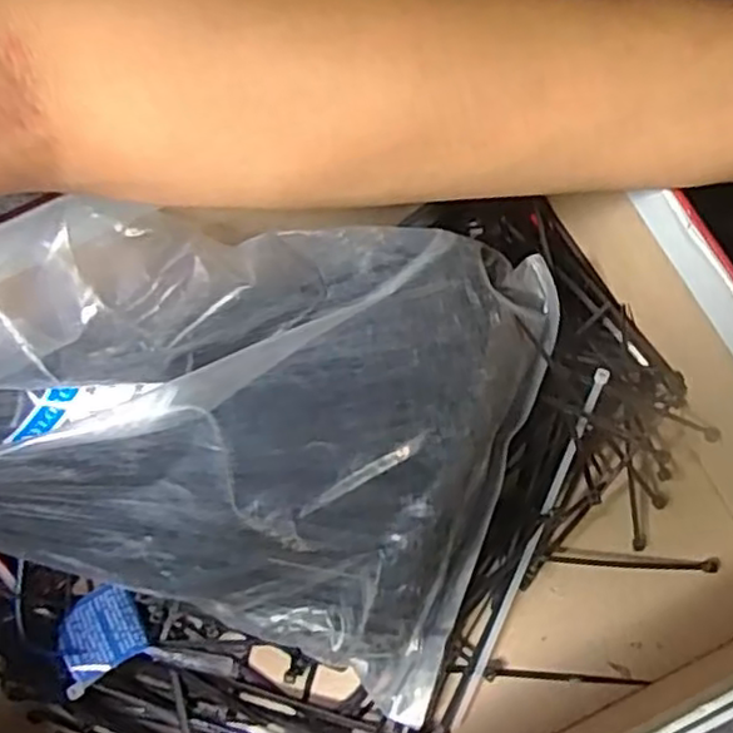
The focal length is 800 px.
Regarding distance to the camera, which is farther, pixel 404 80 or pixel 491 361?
pixel 491 361

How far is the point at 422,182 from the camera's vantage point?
236mm

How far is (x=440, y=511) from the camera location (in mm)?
278

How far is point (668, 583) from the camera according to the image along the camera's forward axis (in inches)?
11.64

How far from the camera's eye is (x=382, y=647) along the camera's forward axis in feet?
0.91

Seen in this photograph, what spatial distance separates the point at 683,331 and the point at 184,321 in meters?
0.19

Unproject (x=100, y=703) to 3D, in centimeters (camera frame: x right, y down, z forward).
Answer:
(-10.1, 12.9, 31.1)

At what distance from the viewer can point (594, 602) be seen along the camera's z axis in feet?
0.98

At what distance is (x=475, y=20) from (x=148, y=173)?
0.10 metres

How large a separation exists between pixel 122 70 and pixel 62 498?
0.15 metres

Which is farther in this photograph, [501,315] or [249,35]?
[501,315]

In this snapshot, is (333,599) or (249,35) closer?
(249,35)

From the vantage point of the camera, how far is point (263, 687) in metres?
0.30

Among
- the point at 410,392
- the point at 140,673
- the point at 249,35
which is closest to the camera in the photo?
the point at 249,35

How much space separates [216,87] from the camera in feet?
0.71

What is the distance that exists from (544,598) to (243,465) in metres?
0.13

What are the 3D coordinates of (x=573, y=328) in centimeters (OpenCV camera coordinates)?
(8.4, -1.5, 31.8)

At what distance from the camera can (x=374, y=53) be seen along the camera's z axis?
0.699ft

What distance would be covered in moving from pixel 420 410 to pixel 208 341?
0.08 metres

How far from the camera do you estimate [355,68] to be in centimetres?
21.5

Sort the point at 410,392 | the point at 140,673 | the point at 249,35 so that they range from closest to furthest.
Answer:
the point at 249,35, the point at 410,392, the point at 140,673

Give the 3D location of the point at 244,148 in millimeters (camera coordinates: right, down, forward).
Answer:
(-33, -59, 227)

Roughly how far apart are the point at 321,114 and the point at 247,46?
2.4 cm
